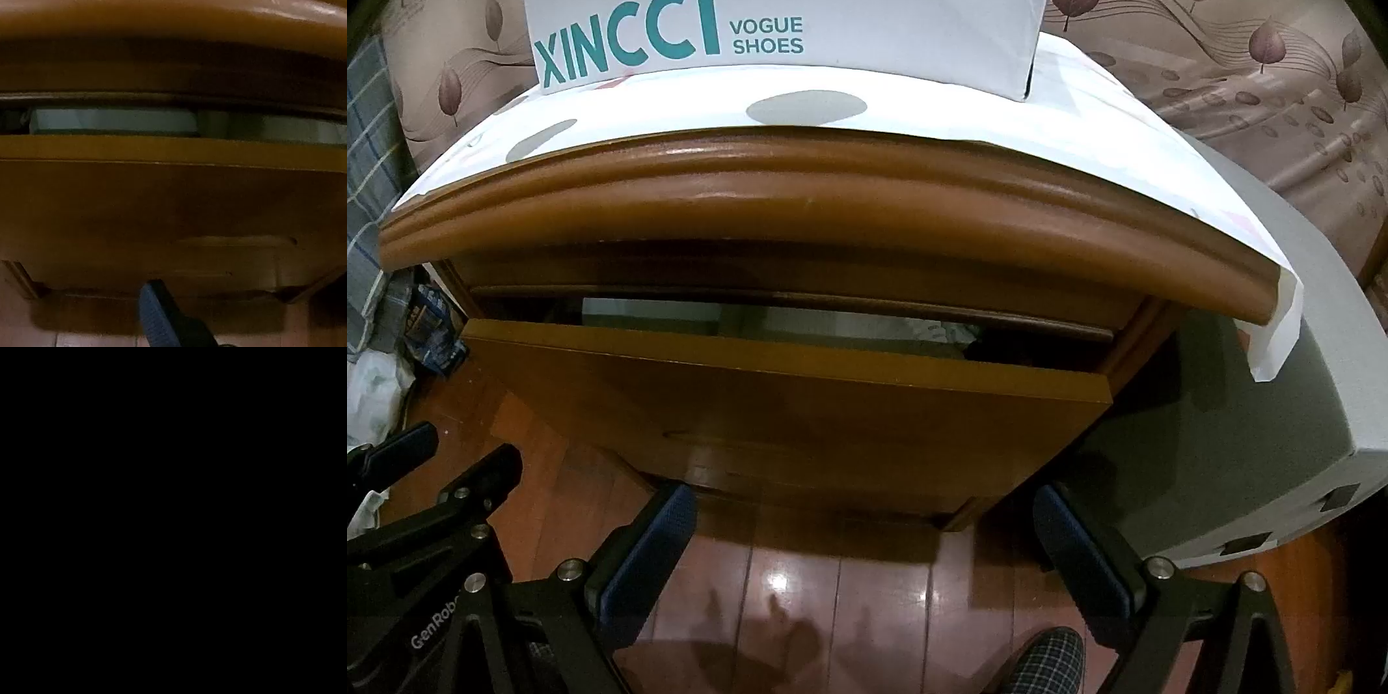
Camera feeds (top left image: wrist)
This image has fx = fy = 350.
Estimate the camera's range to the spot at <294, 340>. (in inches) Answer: The spot at <294, 340> sits about 19.5 inches away.
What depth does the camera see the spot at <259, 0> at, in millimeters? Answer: It's roughly 109 millimeters from the lens.
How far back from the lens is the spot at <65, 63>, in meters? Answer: 0.162 meters.
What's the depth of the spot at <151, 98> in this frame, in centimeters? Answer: The camera is 18.9 centimeters from the spot at <151, 98>.
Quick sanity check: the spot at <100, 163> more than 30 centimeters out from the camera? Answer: Nope.
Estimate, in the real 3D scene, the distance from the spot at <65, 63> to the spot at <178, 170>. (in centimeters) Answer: Approximately 7.9 centimeters.
